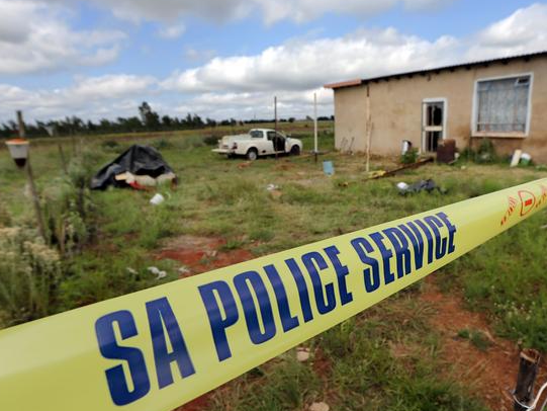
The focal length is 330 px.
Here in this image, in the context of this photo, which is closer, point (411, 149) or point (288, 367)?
point (288, 367)

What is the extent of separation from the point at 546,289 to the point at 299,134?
28847 mm

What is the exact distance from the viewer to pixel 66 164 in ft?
26.3

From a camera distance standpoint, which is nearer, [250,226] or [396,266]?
[396,266]

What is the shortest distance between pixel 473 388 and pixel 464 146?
491 inches

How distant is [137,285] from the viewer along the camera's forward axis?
348cm

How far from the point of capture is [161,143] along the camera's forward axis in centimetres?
2327

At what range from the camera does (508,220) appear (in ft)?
7.04

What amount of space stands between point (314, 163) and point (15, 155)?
11132mm

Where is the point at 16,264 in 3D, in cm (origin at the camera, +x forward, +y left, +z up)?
(292, 229, -53)

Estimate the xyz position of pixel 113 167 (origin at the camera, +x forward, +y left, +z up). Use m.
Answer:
(9.38, 4.56, 1.08)

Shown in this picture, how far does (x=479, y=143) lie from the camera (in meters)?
12.2

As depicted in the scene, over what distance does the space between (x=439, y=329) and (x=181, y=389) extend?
2.58 m

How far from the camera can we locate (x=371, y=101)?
15797mm

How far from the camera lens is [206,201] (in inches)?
293

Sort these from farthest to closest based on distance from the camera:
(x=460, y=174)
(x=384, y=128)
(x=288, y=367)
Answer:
(x=384, y=128), (x=460, y=174), (x=288, y=367)

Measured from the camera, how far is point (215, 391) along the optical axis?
7.33 ft

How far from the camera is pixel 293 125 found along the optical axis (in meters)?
49.7

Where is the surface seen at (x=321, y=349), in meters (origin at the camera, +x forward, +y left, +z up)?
(2.56, -0.36, -1.09)

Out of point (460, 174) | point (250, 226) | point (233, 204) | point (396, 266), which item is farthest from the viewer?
point (460, 174)

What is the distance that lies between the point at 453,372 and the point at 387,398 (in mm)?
561

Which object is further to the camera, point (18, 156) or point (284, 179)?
point (284, 179)

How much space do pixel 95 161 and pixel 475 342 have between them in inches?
588
